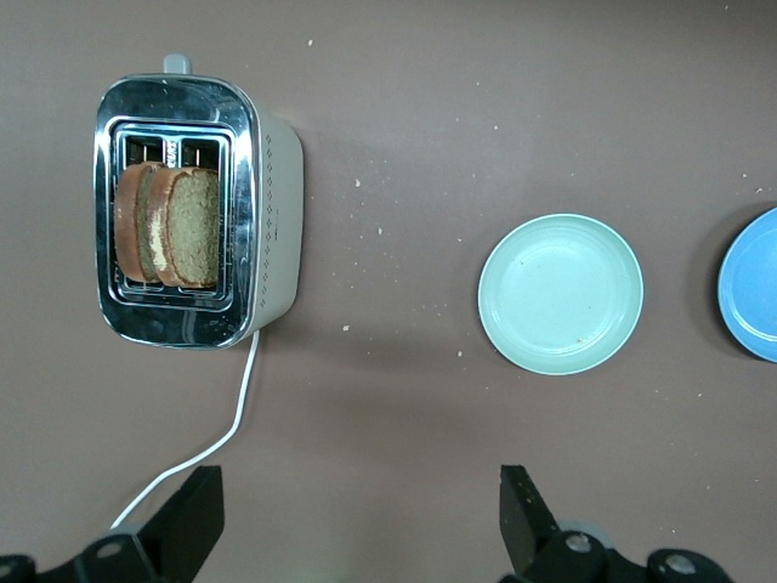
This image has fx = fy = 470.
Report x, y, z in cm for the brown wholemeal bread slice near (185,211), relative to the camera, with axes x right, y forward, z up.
(-17.7, 39.9, 7.2)

